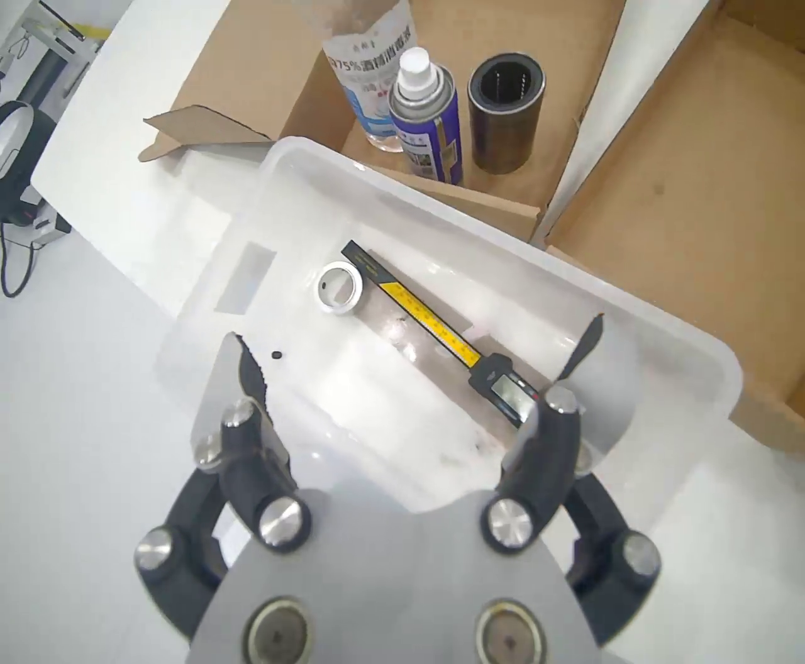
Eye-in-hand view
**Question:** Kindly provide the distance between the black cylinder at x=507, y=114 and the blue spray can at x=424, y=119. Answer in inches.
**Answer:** Looks like 2.2in.

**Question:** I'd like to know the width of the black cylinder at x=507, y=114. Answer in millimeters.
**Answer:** It's about 47mm across.

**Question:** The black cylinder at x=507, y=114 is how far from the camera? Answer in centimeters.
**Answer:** Depth: 19.1cm.

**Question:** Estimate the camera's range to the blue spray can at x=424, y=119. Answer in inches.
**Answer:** 7.1in.

